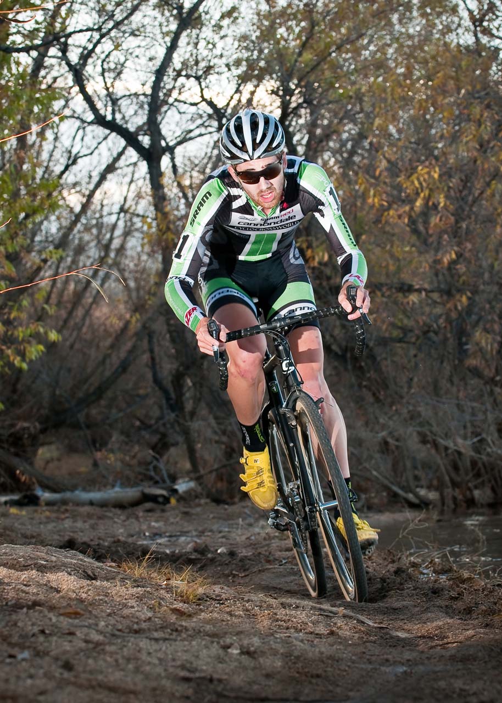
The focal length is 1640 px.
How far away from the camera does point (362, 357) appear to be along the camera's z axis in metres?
25.3

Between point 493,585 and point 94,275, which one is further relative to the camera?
point 94,275

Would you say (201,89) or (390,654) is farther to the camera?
(201,89)

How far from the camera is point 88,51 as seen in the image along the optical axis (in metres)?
25.1

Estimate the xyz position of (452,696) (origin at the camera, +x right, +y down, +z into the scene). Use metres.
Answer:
(0.64, 1.10, 5.23)

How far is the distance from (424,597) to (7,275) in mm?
16244

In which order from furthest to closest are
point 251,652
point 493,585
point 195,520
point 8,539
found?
1. point 195,520
2. point 8,539
3. point 493,585
4. point 251,652

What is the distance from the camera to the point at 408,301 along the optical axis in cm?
2509

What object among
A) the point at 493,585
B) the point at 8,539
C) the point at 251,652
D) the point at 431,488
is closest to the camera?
the point at 251,652

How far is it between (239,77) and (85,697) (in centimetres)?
2167

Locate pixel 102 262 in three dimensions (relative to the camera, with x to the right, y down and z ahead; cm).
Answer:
(-301, -181, 3331)

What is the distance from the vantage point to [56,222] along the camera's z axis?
32.1 m

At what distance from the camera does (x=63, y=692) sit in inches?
181

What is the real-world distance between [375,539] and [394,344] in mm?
16485

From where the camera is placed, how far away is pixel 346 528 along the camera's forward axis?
8.23 m

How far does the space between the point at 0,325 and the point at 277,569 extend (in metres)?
10.4

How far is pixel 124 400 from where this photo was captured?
3462cm

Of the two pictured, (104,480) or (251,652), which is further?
(104,480)

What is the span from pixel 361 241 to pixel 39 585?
59.9 feet

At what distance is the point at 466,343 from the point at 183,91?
21.3ft

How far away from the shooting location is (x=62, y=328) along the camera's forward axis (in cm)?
3347

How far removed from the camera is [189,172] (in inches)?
1096

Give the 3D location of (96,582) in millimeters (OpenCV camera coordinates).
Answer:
(-731, 1094, 7746)
